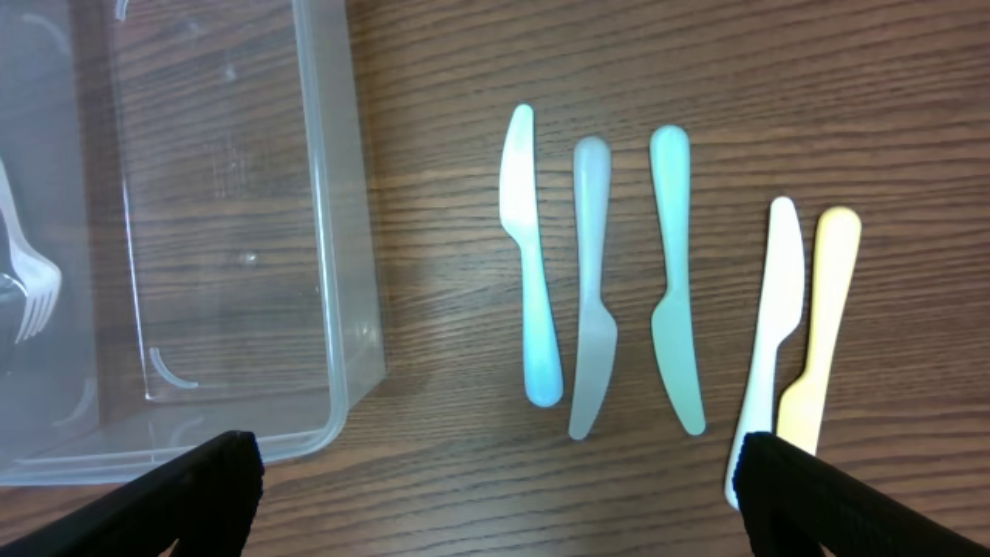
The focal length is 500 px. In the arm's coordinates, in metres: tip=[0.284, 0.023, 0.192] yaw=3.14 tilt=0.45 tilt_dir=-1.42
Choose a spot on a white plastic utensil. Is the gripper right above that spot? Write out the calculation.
White plastic utensil: pixel (593, 155)
Where the gripper would land: (517, 340)
Error right in the picture ≈ 0.045 m
Error up in the picture ≈ 0.109 m
Picture right, in the arm's axes = (cos(yaw), sin(yaw)) = (cos(3.14), sin(3.14)) = (-1.000, 0.002)
Picture up, in the arm's axes = (-sin(yaw), cos(yaw)) = (-0.002, -1.000)
Move = error right * picture right + error up * picture up = 0.045 * (-1.000, 0.002) + 0.109 * (-0.002, -1.000) = (-0.045, -0.109) m
Goal = tip + move = (0.284, 0.023) + (-0.045, -0.109) = (0.239, -0.086) m
Length of the move = sqrt((-0.045)^2 + (-0.109)^2) = 0.118 m
Lined up (within 0.02 m)? 0.118 >= 0.02, so no
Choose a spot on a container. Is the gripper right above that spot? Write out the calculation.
Container: pixel (180, 130)
Where the gripper would land: (517, 340)
Error right in the picture ≈ -0.218 m
Error up in the picture ≈ 0.133 m
Picture right, in the arm's axes = (cos(yaw), sin(yaw)) = (cos(3.14), sin(3.14)) = (-1.000, 0.002)
Picture up, in the arm's axes = (-sin(yaw), cos(yaw)) = (-0.002, -1.000)
Move = error right * picture right + error up * picture up = -0.218 * (-1.000, 0.002) + 0.133 * (-0.002, -1.000) = (0.218, -0.133) m
Goal = tip + move = (0.284, 0.023) + (0.218, -0.133) = (0.502, -0.110) m
Length of the move = sqrt(0.218^2 + (-0.133)^2) = 0.255 m
Lined up (within 0.02 m)? 0.255 >= 0.02, so no
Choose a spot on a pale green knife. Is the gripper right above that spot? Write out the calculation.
Pale green knife: pixel (669, 144)
Where the gripper would land: (517, 340)
Error right in the picture ≈ 0.088 m
Error up in the picture ≈ 0.114 m
Picture right, in the arm's axes = (cos(yaw), sin(yaw)) = (cos(3.14), sin(3.14)) = (-1.000, 0.002)
Picture up, in the arm's axes = (-sin(yaw), cos(yaw)) = (-0.002, -1.000)
Move = error right * picture right + error up * picture up = 0.088 * (-1.000, 0.002) + 0.114 * (-0.002, -1.000) = (-0.088, -0.114) m
Goal = tip + move = (0.284, 0.023) + (-0.088, -0.114) = (0.196, -0.091) m
Length of the move = sqrt((-0.088)^2 + (-0.114)^2) = 0.144 m
Lined up (within 0.02 m)? 0.144 >= 0.02, so no
